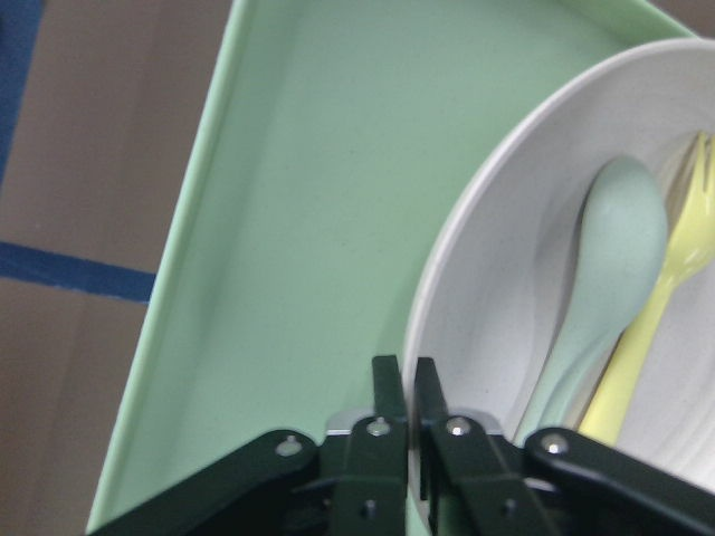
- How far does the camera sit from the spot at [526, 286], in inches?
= 7.5
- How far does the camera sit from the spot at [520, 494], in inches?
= 3.3
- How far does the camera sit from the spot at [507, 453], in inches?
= 4.2
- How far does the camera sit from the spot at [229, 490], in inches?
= 3.7
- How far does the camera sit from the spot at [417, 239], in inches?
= 7.1
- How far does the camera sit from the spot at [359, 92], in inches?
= 6.4
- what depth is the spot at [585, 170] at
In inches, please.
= 7.2
